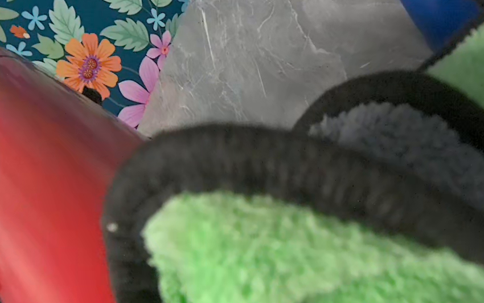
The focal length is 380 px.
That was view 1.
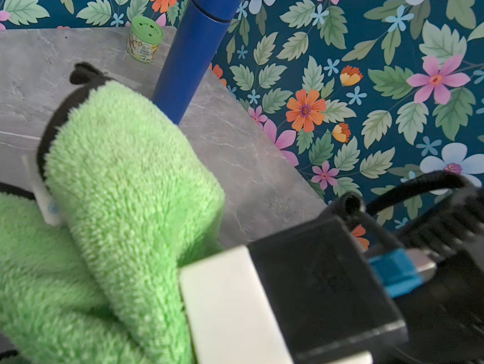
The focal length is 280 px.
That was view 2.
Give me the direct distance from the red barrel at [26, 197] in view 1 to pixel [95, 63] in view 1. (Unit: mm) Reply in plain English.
The actual distance between the red barrel at [26, 197] in view 1 and pixel [95, 63] in view 1 is close to 601 millimeters.
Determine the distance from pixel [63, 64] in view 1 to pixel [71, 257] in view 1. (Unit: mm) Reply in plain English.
The 3D distance between pixel [63, 64] in view 1 and pixel [71, 257] in view 1 comes to 616 millimeters.
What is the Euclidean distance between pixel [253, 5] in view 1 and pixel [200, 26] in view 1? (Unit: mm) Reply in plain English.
The estimated distance from pixel [200, 26] in view 1 to pixel [253, 5] in view 1 is 113 millimeters.
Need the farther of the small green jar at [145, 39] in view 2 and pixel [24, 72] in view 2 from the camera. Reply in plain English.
Checking the small green jar at [145, 39] in view 2 against pixel [24, 72] in view 2, the farther from the camera turns out to be the small green jar at [145, 39] in view 2.
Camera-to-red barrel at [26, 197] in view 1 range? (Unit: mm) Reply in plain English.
Looking through the camera, the red barrel at [26, 197] in view 1 is about 120 millimeters away.
